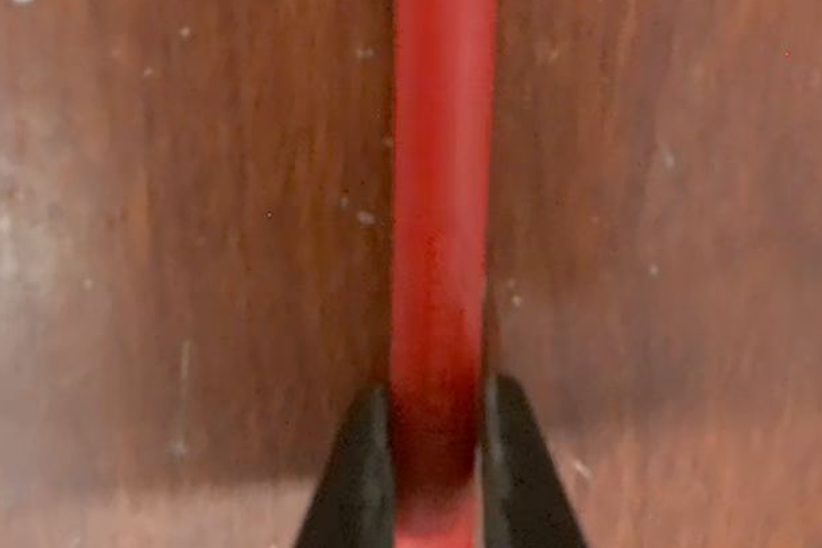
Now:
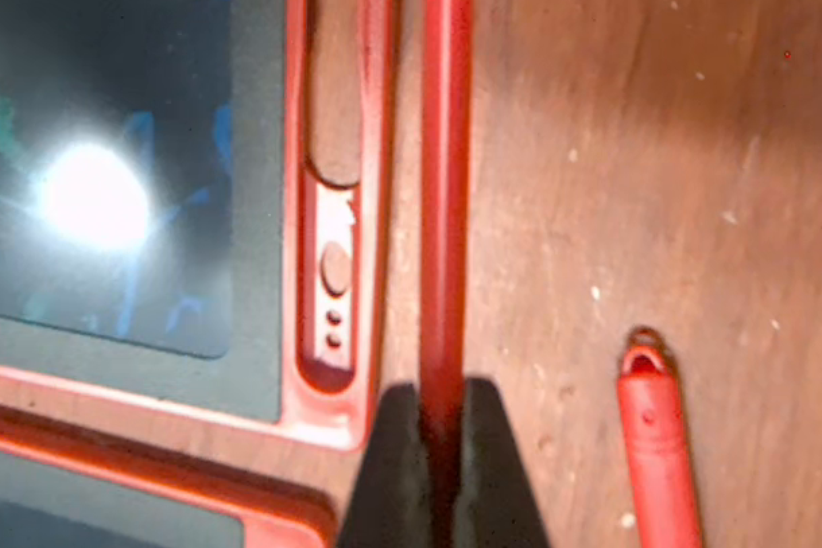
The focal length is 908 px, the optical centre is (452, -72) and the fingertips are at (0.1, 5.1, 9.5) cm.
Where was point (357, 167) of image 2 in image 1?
out of view
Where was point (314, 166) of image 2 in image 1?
out of view
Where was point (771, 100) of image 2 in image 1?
[194, 290]
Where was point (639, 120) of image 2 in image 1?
[17, 365]
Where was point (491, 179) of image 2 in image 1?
out of view
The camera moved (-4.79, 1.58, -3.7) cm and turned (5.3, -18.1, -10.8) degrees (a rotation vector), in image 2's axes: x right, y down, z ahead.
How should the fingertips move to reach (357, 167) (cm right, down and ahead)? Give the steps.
In image 1: out of view, so can't triangulate
Depth by eye: about 14.2 cm
Right of the camera: about -1.5 cm
Down from the camera: about 3.5 cm
From the fingertips = (right, down, depth) - fingertips = (-1.5, 3.5, 14.2) - (0.1, 5.1, 9.5) = (-1.6, -1.6, 4.7) cm
Between the fingers? no
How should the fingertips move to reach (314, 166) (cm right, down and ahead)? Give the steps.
In image 1: out of view, so can't triangulate
Depth by eye: about 14.4 cm
Right of the camera: about -2.2 cm
Down from the camera: about 3.5 cm
From the fingertips = (right, down, depth) - fingertips = (-2.2, 3.5, 14.4) - (0.1, 5.1, 9.5) = (-2.3, -1.6, 4.9) cm
Between the fingers? no
